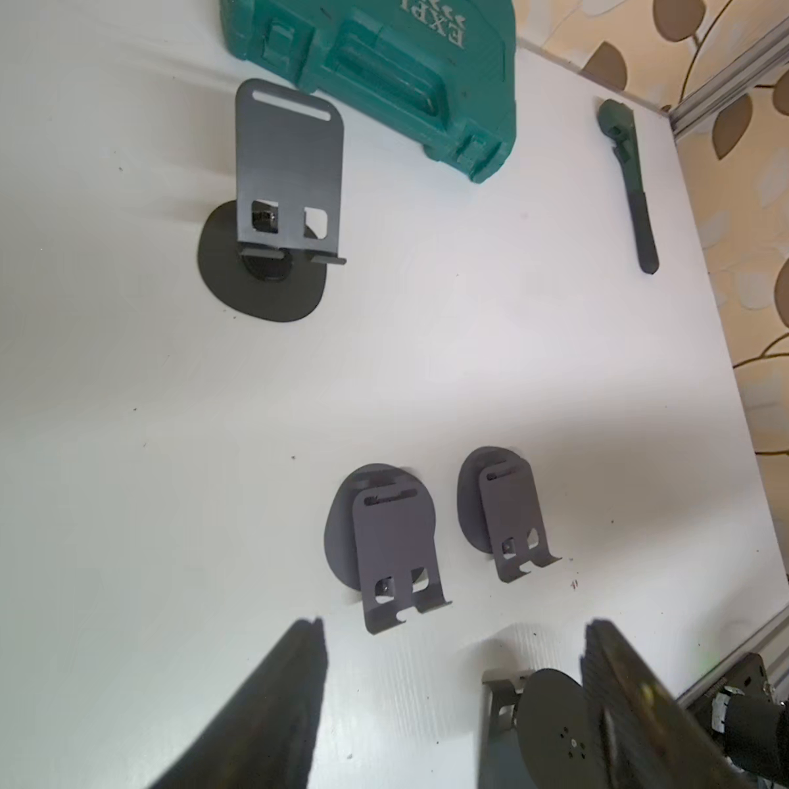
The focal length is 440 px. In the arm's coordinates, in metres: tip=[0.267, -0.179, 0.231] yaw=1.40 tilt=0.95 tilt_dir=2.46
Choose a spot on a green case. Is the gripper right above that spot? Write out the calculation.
Green case: at (415, 61)
Where the gripper would land: (251, 584)
Gap right in the image ≈ 0.063 m
Gap up in the image ≈ 0.378 m
Image right, in the arm's axes = (cos(yaw), sin(yaw)) = (cos(1.40), sin(1.40)) = (0.170, 0.985)
Image up, in the arm's axes = (-sin(yaw), cos(yaw)) = (-0.985, 0.170)
Move = gap right × image right + gap up × image up = 0.063 × (0.170, 0.985) + 0.378 × (-0.985, 0.170) = (-0.362, 0.126) m
Target = tip + move = (0.267, -0.179) + (-0.362, 0.126) = (-0.095, -0.053) m
Distance to move = √((-0.362)² + 0.126²) = 0.383 m
Lined up (within 0.02 m)? 0.383 ≥ 0.02, so no
